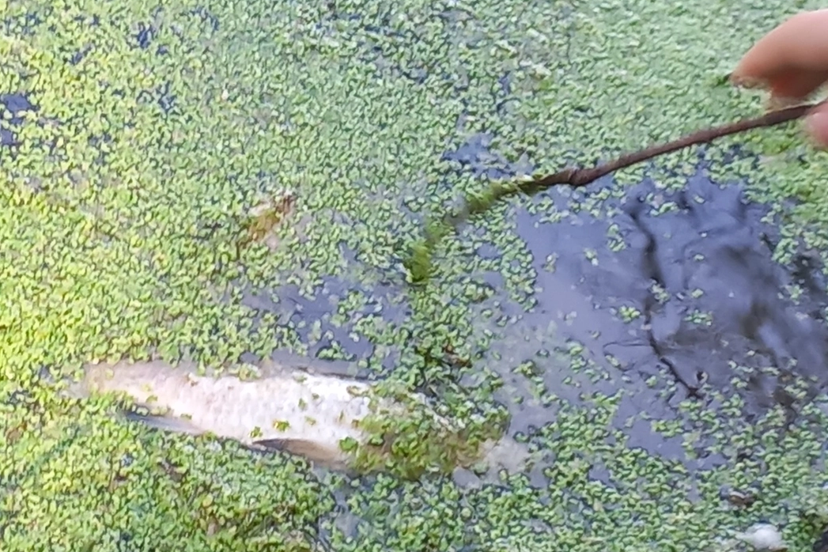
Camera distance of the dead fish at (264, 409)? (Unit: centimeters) 75.7 centimeters
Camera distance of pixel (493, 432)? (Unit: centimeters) 74.8 centimeters
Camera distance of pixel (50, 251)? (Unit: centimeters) 79.8 centimeters
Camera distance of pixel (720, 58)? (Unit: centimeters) 84.3 centimeters
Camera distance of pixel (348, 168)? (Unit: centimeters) 82.7 centimeters
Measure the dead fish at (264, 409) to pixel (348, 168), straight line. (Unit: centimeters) 17.3 centimeters
